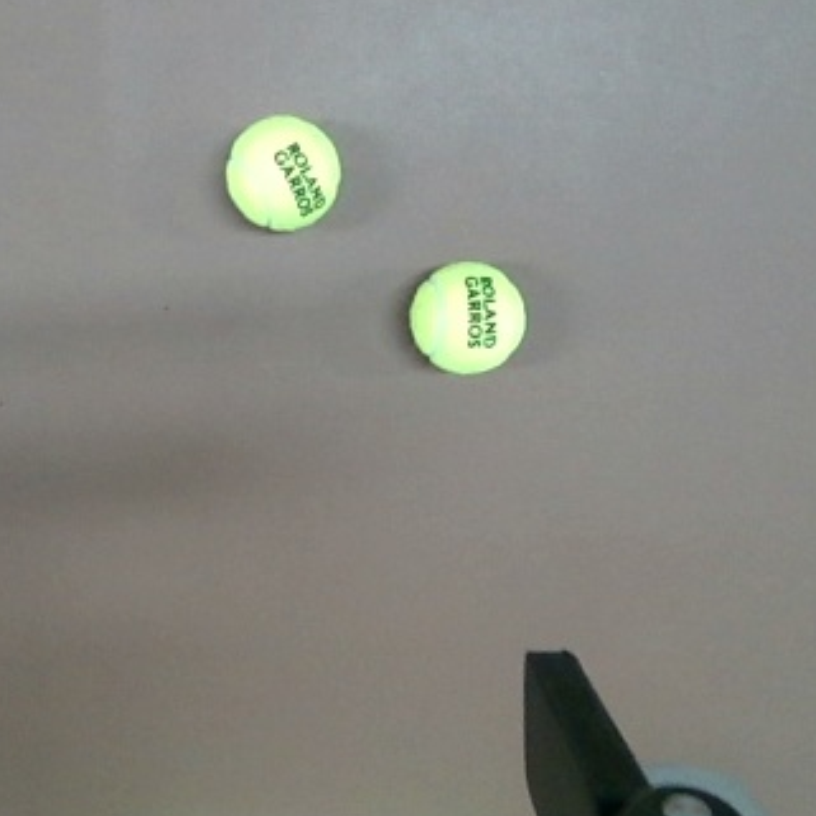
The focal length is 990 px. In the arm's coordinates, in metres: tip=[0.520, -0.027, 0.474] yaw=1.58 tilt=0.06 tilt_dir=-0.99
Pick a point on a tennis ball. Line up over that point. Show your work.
Tennis ball: at (280, 163)
Going straight down, the gripper lands at: (312, 297)
Offset right in the picture ≈ -0.015 m
Offset up in the picture ≈ 0.086 m
Picture right, in the arm's axes = (cos(yaw), sin(yaw)) = (cos(1.58), sin(1.58)) = (-0.009, 1.000)
Picture up, in the arm's axes = (-sin(yaw), cos(yaw)) = (-1.000, -0.009)
Move = offset right × picture right + offset up × picture up = -0.015 × (-0.009, 1.000) + 0.086 × (-1.000, -0.009) = (-0.086, -0.016) m
Target = tip + move = (0.520, -0.027) + (-0.086, -0.016) = (0.434, -0.043) m
Length of the move = √((-0.086)² + (-0.016)²) = 0.087 m
Lined up to begin with (within 0.02 m)? 0.087 ≥ 0.02, so no
